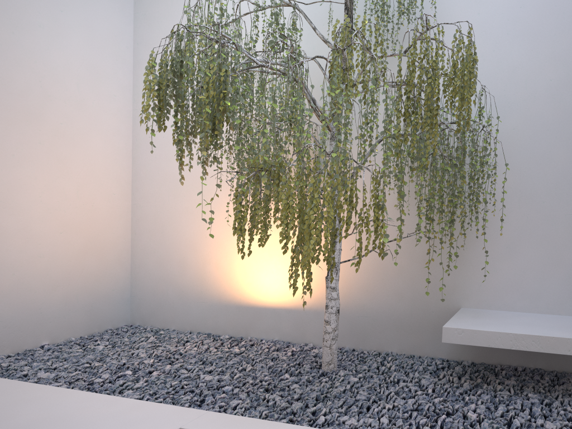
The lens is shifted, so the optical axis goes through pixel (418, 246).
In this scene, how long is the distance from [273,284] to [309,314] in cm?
42

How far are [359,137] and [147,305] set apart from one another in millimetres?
3258

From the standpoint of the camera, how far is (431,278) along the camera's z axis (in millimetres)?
3695

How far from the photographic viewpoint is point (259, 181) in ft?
8.13

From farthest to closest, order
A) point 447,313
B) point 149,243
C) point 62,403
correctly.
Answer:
point 149,243 → point 447,313 → point 62,403

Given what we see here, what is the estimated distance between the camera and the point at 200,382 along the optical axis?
302 centimetres

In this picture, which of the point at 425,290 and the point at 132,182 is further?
the point at 132,182

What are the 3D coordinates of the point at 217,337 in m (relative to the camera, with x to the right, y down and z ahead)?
(-1.77, 0.81, 4.17)

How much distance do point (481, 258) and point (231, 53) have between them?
2162 millimetres

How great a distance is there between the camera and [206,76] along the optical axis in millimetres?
2352

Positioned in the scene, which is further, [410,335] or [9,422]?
[410,335]

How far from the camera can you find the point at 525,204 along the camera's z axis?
3.48 metres

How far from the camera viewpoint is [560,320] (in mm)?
3274

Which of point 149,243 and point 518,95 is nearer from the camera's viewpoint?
point 518,95

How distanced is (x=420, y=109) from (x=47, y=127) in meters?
3.13

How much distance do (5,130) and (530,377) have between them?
420 cm

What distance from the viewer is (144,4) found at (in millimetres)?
4301

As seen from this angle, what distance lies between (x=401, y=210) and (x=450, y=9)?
1.88 metres

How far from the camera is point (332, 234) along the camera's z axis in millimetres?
2439

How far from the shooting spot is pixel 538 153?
344 centimetres

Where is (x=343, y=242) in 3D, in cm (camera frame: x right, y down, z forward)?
(-62, -3, 388)

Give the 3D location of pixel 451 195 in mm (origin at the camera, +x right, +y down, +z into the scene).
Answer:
(228, -360, 3354)

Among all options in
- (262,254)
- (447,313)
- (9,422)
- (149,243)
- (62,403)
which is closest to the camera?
(9,422)
